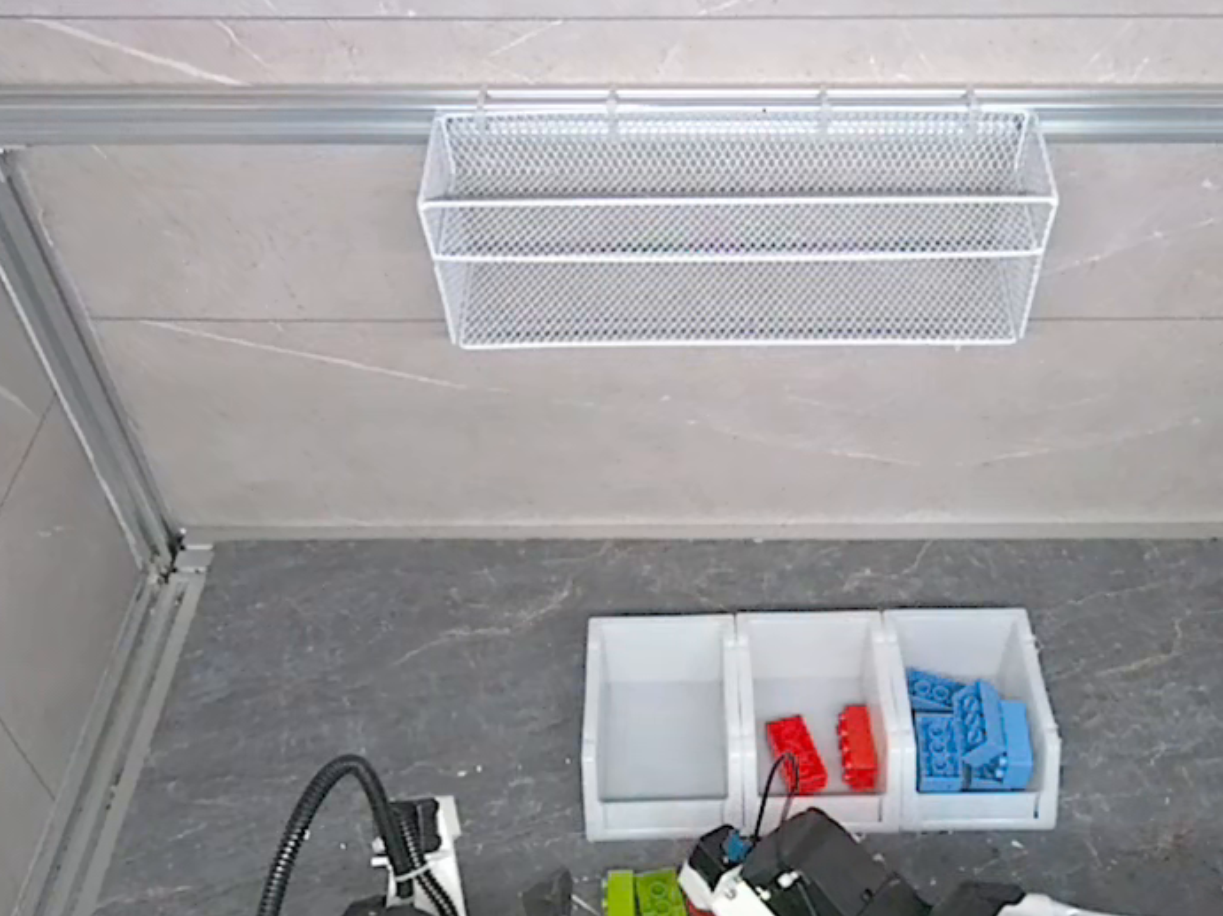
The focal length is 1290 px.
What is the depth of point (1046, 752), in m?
0.995
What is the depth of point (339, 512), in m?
1.253
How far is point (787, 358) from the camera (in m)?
1.120
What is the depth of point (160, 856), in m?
1.014
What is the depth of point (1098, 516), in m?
1.267
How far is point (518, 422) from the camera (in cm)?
119.0
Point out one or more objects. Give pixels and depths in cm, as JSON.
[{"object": "red brick", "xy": [802, 762], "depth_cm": 104.9}, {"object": "red brick under arch", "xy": [858, 729], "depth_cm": 105.4}, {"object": "blue brick", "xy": [963, 734], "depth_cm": 102.2}, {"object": "green brick", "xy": [619, 890], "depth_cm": 95.6}, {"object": "white wire mesh basket", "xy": [527, 243], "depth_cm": 90.4}]
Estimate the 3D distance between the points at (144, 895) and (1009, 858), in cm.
66.9
